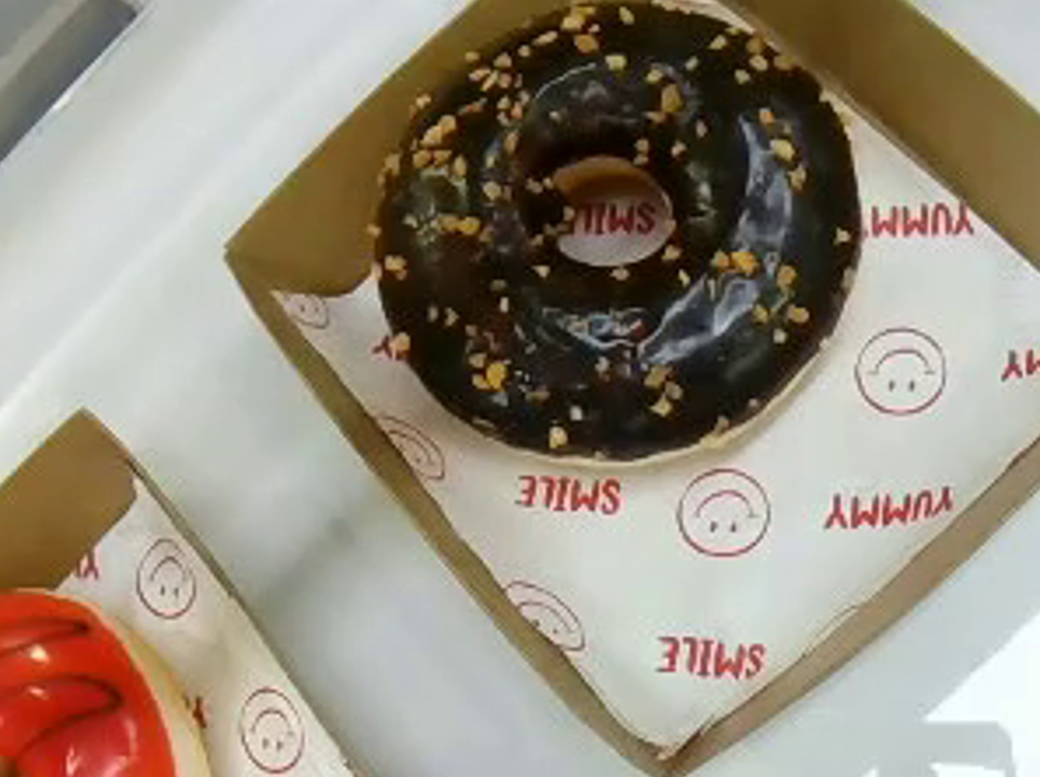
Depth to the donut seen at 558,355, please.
Around 22.5 cm.
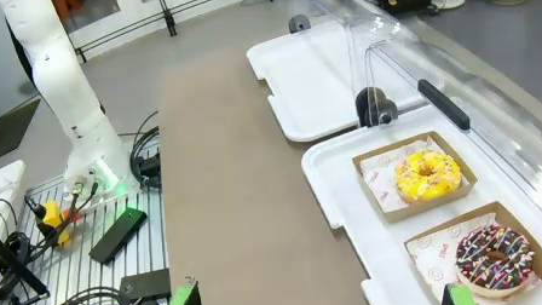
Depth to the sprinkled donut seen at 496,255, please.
Around 46.1 cm.
